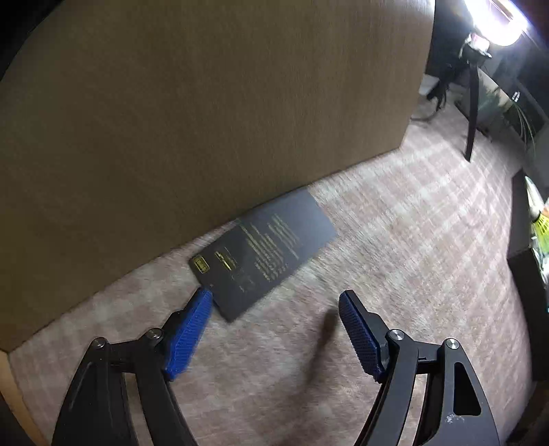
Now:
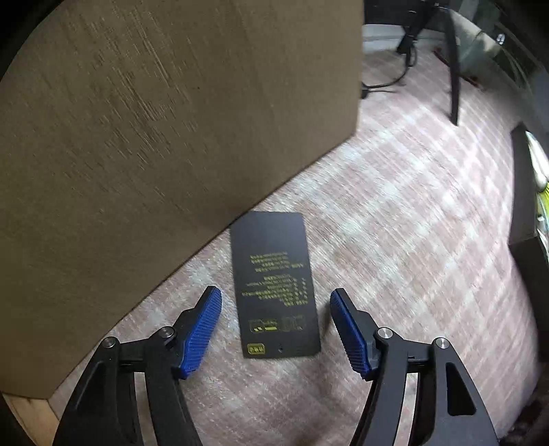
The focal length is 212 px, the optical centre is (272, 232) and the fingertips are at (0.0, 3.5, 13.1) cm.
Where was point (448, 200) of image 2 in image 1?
[463, 210]
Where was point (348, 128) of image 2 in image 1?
[392, 143]
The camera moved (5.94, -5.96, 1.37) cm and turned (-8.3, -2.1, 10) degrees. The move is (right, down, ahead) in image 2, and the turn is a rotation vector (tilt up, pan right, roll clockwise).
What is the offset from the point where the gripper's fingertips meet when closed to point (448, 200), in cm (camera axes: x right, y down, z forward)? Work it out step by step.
Same point in image 1: (463, 210)
Lens distortion: too large to triangulate
Estimated depth ≈ 14.3 cm
Right of the camera ≈ 16.2 cm
Down from the camera ≈ -2.9 cm
From the fingertips = (right, down, depth) − fingertips = (16.2, -2.9, 14.3) − (0.0, 3.5, 13.1) = (16.2, -6.4, 1.2) cm
Would closing now pinch that exact spot? no
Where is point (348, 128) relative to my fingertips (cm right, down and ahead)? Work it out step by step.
Same point in image 1: (392, 143)
Lens distortion: too large to triangulate
Estimated depth ≈ 14.8 cm
Right of the camera ≈ 6.1 cm
Down from the camera ≈ -8.4 cm
From the fingertips = (right, down, depth) − fingertips = (6.1, -8.4, 14.8) − (0.0, 3.5, 13.1) = (6.1, -11.9, 1.7) cm
Would closing now pinch that exact spot? no
